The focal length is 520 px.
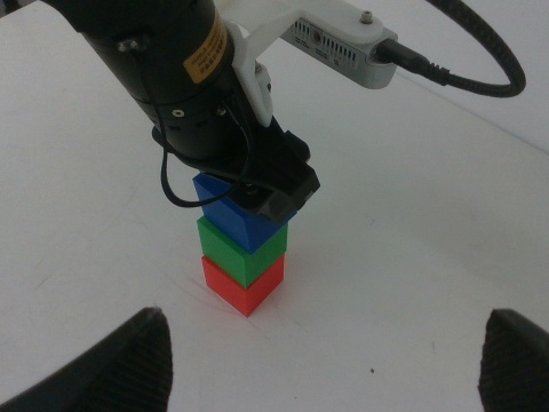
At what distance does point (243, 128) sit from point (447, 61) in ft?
1.515

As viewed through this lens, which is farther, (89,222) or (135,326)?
(89,222)

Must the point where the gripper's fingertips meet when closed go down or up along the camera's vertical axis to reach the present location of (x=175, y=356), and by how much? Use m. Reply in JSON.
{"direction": "down", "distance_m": 0.096}

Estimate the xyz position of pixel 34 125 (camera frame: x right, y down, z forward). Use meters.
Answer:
(-0.263, -0.089, 0.587)

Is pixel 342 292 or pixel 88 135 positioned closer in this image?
pixel 342 292

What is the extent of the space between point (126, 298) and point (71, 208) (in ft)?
0.386

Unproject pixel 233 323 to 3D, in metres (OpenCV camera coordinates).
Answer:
(-0.036, 0.104, 0.461)

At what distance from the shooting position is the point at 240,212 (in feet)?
1.105

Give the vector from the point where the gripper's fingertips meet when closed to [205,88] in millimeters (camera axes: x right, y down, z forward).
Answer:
(-44, -85, 121)

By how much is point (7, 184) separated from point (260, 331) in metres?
0.301

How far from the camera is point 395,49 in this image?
25.8 centimetres

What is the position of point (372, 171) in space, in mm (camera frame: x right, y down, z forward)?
(108, -38, 565)

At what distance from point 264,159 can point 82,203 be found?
0.308 meters

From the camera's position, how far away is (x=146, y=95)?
234 mm

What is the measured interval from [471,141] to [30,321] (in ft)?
1.613

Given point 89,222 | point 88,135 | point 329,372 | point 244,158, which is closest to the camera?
point 244,158

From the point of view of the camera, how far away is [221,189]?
1.095ft

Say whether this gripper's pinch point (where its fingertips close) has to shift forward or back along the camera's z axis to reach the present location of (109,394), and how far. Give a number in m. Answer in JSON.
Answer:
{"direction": "back", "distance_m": 0.034}

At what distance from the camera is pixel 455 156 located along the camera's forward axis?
58.1 centimetres

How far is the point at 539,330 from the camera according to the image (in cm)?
10.3

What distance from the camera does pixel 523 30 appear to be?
54.4cm

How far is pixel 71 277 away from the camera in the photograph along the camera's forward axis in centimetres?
48.4

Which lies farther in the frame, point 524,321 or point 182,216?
point 182,216

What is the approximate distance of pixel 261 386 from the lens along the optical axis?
43.0 centimetres

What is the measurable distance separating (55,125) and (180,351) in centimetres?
30.2

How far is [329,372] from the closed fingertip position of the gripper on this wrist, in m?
0.340

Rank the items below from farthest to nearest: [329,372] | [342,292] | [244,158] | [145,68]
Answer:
[342,292] → [329,372] → [244,158] → [145,68]
